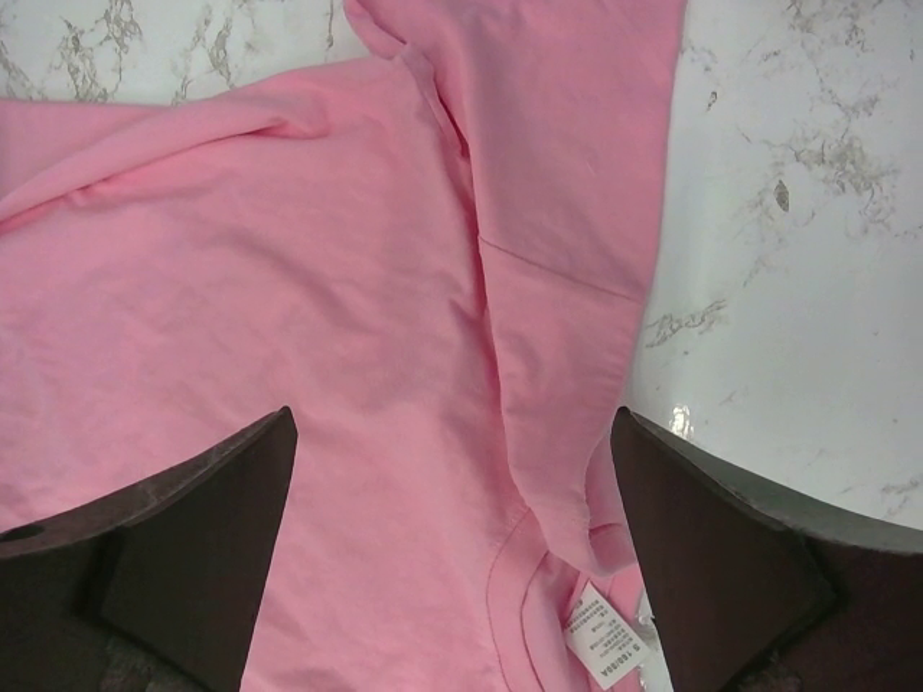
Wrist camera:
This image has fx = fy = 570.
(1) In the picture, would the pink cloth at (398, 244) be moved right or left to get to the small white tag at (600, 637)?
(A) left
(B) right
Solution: B
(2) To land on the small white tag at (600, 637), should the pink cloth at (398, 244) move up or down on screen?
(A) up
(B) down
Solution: B
